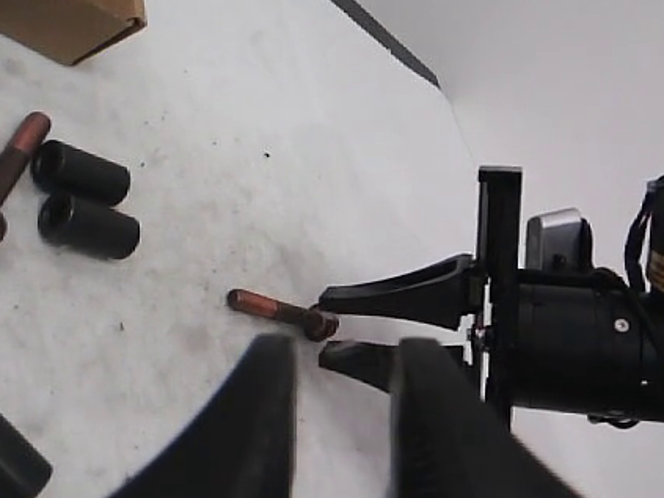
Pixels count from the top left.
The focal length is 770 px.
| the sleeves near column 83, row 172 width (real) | 1.6 centimetres. |
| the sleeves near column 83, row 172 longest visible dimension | 3.7 centimetres. |
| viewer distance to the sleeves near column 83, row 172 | 29.0 centimetres. |
